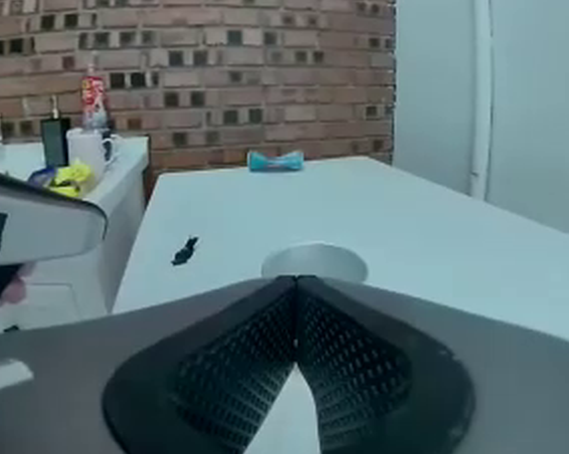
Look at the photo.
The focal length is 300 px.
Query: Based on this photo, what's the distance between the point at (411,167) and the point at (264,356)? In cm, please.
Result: 101.7 cm
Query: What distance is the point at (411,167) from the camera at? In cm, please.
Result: 98.5 cm
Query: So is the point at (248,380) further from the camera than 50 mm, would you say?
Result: yes
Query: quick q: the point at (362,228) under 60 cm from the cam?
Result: yes
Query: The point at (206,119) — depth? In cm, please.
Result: 85.3 cm
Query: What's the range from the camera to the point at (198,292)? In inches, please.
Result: 13.1 in
